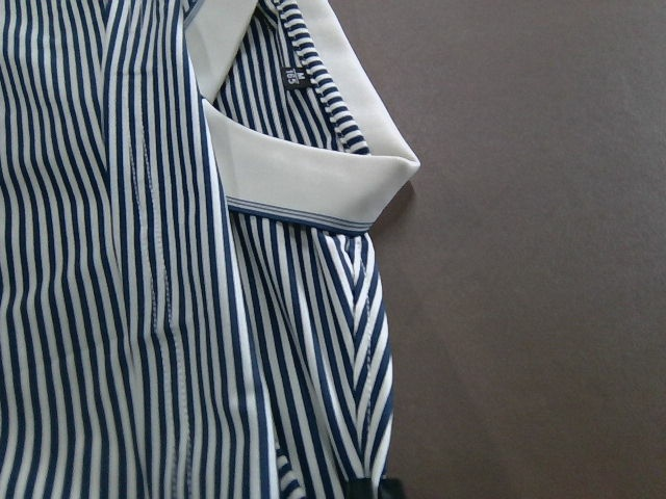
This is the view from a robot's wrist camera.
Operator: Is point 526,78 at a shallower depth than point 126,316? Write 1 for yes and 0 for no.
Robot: 0
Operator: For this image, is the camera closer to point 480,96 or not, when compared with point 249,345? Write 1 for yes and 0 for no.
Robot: 0
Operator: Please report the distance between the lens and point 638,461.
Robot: 18.0cm.
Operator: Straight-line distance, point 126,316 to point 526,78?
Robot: 22.9cm.
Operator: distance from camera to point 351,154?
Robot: 21.4cm.
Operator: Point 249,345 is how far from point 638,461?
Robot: 15.3cm.
